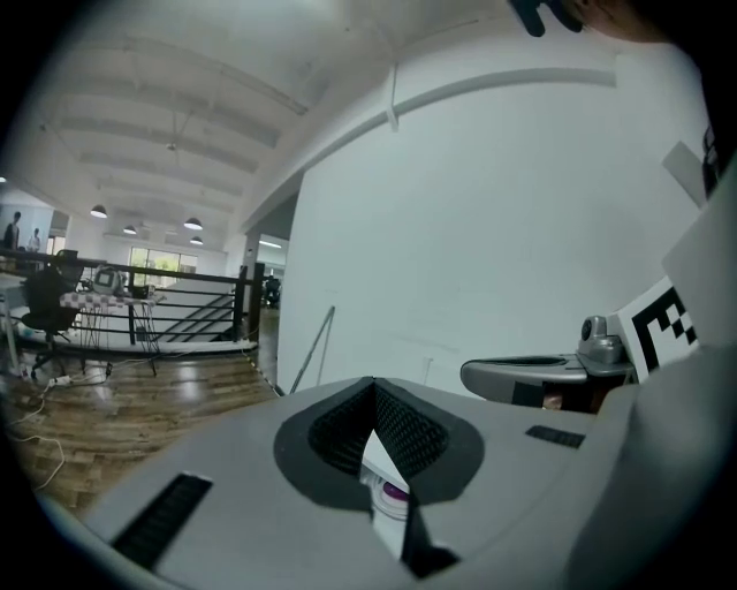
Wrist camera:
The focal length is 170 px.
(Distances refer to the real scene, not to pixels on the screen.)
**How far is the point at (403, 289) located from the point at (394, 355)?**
approximately 26.6 cm

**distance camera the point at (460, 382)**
approximately 47.9 cm

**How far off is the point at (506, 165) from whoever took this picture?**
approximately 44.1 cm

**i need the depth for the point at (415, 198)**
approximately 66.9 cm

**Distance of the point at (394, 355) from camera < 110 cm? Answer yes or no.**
yes

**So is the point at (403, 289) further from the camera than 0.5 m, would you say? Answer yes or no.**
yes

